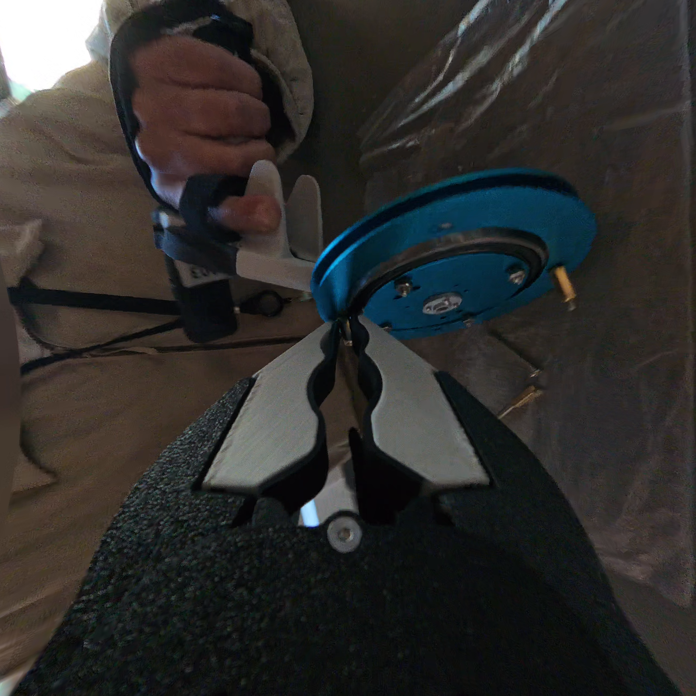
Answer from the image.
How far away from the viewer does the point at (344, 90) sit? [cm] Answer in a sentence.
The distance from the camera to the point at (344, 90) is 24.6 cm.
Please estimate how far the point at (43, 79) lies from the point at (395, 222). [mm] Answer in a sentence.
distance from the point at (43, 79) to the point at (395, 222) is roughly 2836 mm
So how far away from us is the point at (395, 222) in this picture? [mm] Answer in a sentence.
Along the camera's viewing axis, the point at (395, 222) is 98 mm out.
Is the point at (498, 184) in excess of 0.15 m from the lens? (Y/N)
N
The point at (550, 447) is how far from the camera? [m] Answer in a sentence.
The z-distance from the camera to the point at (550, 447) is 0.173 m.
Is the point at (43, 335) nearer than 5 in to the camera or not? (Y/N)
N
